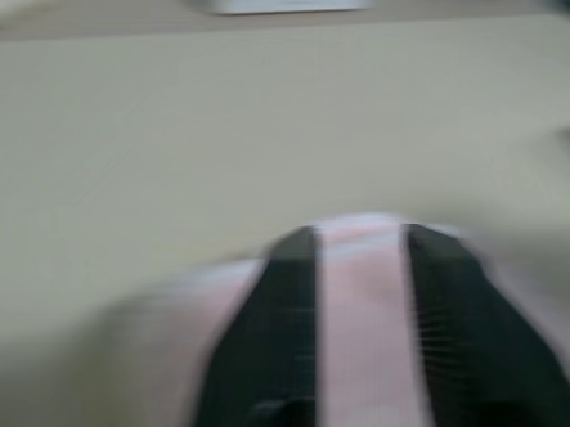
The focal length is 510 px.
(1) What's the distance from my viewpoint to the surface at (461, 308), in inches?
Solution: ~2.7 in.
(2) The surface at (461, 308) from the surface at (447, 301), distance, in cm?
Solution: ~0.2 cm.
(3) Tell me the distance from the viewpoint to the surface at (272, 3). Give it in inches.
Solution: ~20.2 in.
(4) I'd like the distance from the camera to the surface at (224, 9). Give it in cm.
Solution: ~49.6 cm.
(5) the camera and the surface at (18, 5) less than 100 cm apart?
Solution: Yes.
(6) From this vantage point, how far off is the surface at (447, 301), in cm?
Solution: ~7.0 cm.
